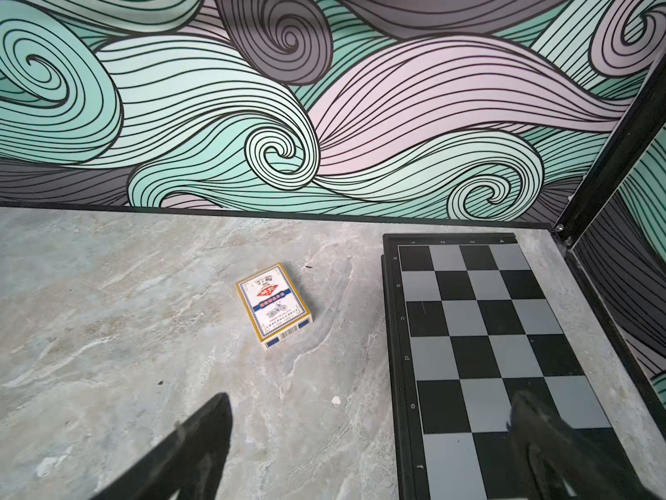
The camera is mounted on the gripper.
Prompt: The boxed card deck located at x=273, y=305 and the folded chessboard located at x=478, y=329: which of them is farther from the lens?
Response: the boxed card deck

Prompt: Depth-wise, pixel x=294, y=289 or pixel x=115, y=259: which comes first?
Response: pixel x=294, y=289

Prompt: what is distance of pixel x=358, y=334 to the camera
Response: 31.8 centimetres

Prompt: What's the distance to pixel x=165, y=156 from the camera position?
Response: 46.0 centimetres

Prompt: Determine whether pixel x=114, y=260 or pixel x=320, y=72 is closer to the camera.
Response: pixel x=320, y=72

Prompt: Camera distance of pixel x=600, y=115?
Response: 34.0 centimetres

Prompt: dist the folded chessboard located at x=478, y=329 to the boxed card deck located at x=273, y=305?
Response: 22.7 centimetres

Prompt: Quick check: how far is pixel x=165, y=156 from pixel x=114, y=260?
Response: 15.7 centimetres

